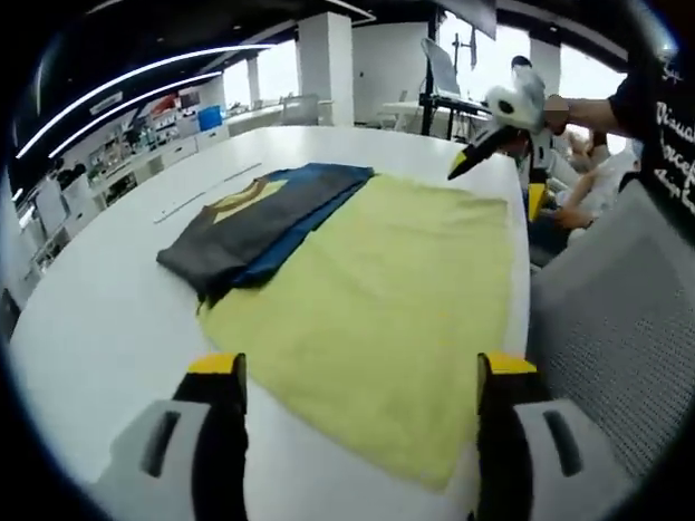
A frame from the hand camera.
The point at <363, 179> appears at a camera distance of 37.2 cm.
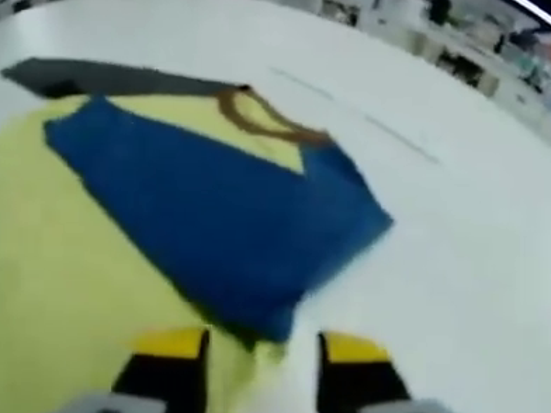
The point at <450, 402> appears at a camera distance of 13.3 cm.
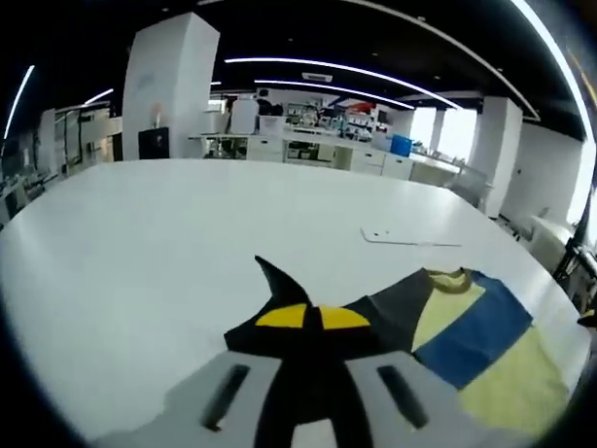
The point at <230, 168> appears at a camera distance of 79.3 cm.
